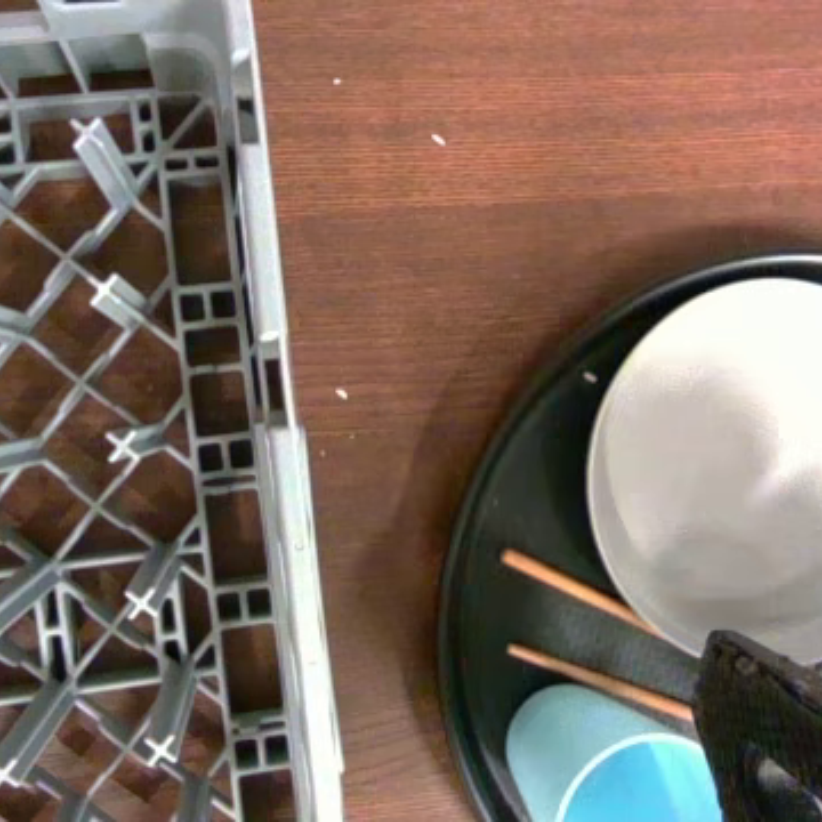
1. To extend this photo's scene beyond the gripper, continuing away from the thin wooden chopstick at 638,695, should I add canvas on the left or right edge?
left
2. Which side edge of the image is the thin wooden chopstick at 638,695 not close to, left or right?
left
